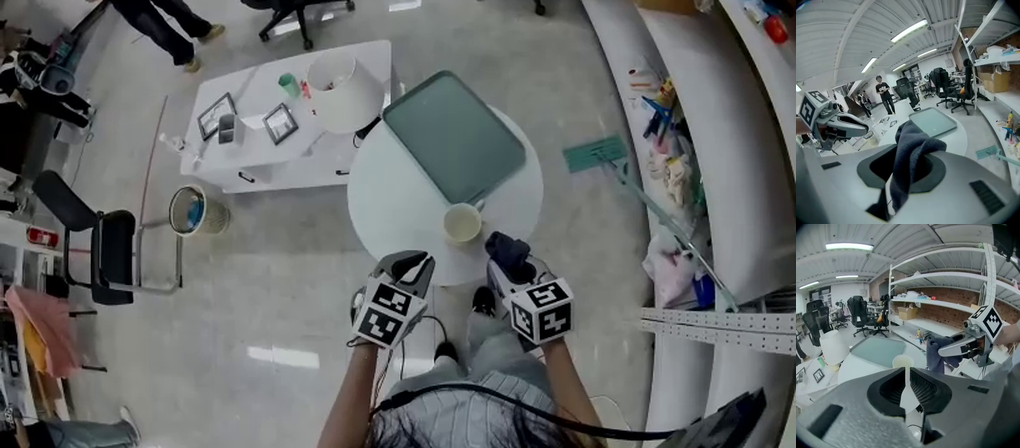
Estimate the camera's range to pixel (845, 115). Answer in m. Leave out the unit.
0.15
For this image, determine the depth of pixel (923, 102). Answer in m. Leave out the unit.
2.89
Is pixel (961, 101) more in the foreground than pixel (888, 74)? (Y/N)
Y
the depth at pixel (873, 75) (m)? Leave out the unit.
4.00
closer one? pixel (944, 67) / pixel (952, 85)
pixel (952, 85)
